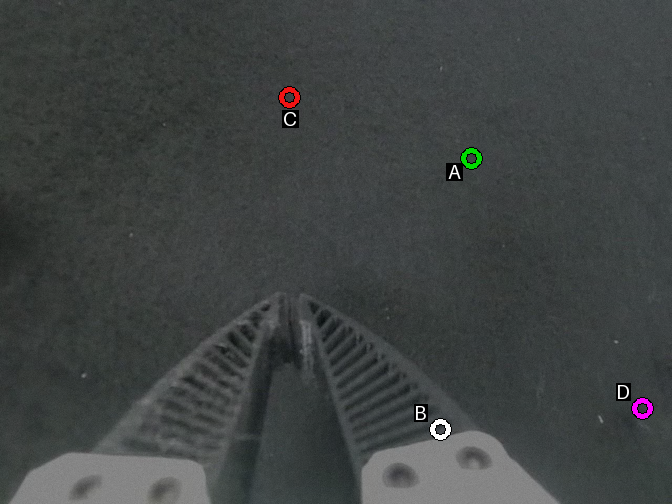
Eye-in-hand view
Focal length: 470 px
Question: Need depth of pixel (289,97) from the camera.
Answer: I'd say 19.4 cm.

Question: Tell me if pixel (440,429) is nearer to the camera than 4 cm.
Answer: no

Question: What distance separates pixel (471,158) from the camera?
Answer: Depth: 20.3 cm.

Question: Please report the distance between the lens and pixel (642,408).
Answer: 18.0 cm, roughly.

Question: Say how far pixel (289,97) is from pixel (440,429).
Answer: Around 14.9 cm, point to point.

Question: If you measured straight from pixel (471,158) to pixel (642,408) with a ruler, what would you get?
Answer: 11.8 cm or so.

